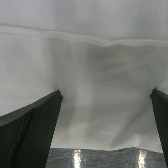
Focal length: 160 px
Q1. The white t-shirt at pixel (105, 25): how far in front of the fingers, along the direction the hand points (mm)? Roughly is fine. Digits only.
A1. 38

Q2. Does the hand's line of travel pass the white t-shirt at pixel (105, 25) at a distance of 24 millimetres or less? Reply YES or NO.
A2. NO

